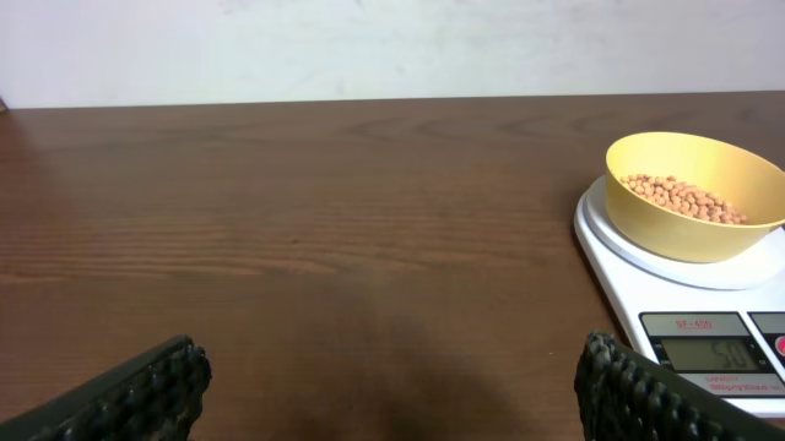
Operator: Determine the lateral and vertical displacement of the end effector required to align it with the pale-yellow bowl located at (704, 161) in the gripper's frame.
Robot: It's 10.0 inches to the right and 1.0 inches down.
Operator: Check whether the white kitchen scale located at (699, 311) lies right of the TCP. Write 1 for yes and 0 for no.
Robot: 1
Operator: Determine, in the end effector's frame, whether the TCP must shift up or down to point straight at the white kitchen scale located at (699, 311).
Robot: Move down.
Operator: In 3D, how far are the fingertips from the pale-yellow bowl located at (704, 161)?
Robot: Something like 13.9 inches.
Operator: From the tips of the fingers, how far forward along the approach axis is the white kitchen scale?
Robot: That'd be 5.4 inches.
